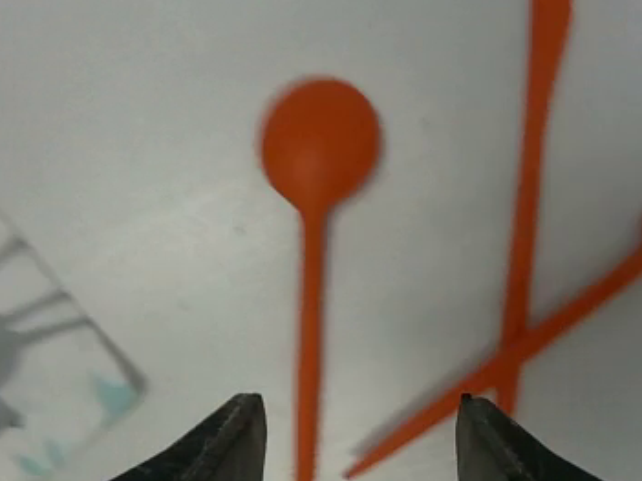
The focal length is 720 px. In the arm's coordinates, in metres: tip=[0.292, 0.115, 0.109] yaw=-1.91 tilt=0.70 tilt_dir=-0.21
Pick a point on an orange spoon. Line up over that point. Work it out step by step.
Orange spoon: pixel (313, 280)
Where the gripper would land: (396, 320)
Gap right in the image ≈ -0.029 m
Gap up in the image ≈ 0.014 m
Image right, in the arm's axes = (cos(yaw), sin(yaw)) = (cos(-1.91), sin(-1.91)) = (-0.333, -0.943)
Image up, in the arm's axes = (-sin(yaw), cos(yaw)) = (0.943, -0.333)
Move = gap right × image right + gap up × image up = -0.029 × (-0.333, -0.943) + 0.014 × (0.943, -0.333) = (0.023, 0.023) m
New position = tip + move = (0.292, 0.115) + (0.023, 0.023) = (0.315, 0.138) m
Length of the move = √(0.023² + 0.023²) = 0.033 m
Lined up already (within 0.02 m)? 0.033 ≥ 0.02, so no
